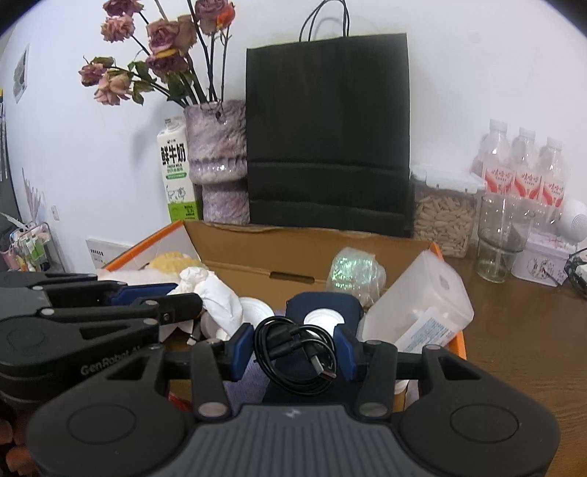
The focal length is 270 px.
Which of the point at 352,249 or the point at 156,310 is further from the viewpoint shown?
the point at 352,249

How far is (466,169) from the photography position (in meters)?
0.39

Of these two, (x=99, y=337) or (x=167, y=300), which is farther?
(x=167, y=300)

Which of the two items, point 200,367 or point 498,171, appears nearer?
point 200,367

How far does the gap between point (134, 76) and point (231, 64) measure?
0.657ft

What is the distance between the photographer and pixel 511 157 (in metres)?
0.31

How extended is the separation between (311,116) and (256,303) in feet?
0.91

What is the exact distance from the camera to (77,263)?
3.815ft

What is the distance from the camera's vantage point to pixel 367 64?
281mm

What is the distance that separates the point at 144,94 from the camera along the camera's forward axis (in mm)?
542

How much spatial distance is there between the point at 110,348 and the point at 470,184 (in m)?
0.41

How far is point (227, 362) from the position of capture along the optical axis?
91mm

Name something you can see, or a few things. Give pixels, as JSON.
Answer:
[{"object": "clear plastic container", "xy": [421, 304]}, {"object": "coiled black USB cable", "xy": [295, 352]}, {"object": "glass", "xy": [501, 238]}]

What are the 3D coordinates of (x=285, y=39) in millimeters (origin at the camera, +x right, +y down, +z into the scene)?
(-17, -423, 380)

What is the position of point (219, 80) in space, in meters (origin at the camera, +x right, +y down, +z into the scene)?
(-0.140, -0.350, 0.416)

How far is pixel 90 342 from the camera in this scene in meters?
0.08

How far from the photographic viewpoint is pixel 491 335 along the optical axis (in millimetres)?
229

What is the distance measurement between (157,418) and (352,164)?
0.38 meters
